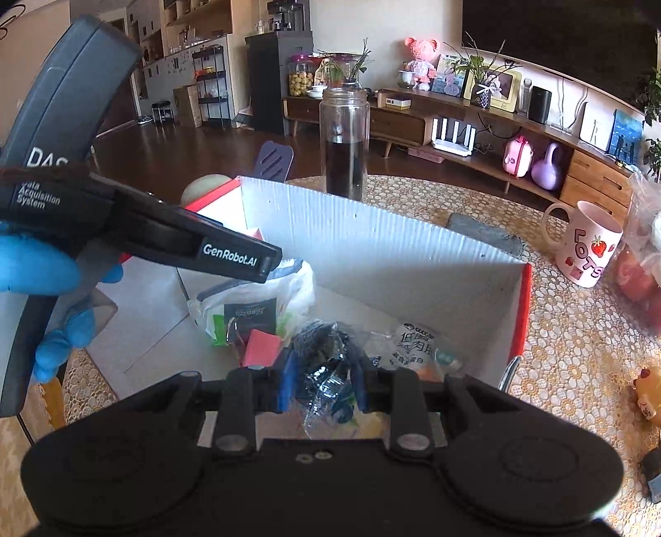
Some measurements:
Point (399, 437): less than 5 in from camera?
yes
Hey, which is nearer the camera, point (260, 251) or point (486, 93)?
point (260, 251)
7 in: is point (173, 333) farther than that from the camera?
yes
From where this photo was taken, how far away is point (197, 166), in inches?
76.8 in
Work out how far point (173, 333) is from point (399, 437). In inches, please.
10.6 in
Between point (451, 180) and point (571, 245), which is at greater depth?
point (451, 180)
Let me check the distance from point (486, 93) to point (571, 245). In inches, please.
56.1 in
